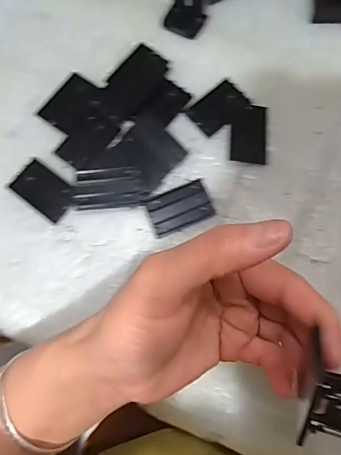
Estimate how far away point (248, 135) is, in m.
0.348
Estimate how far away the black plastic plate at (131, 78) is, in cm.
36.0
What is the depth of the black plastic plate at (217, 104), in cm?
35.7
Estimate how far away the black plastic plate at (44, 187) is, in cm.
33.4
